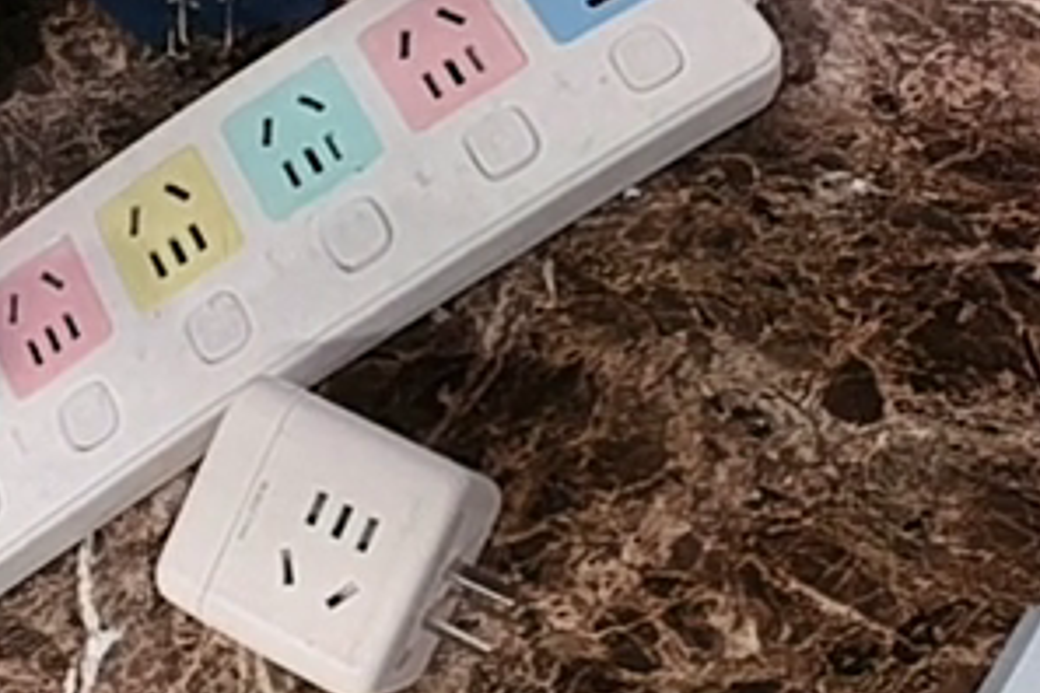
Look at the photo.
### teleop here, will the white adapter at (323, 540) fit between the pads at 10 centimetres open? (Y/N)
Y

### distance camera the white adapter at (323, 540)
That's 25.0 centimetres.

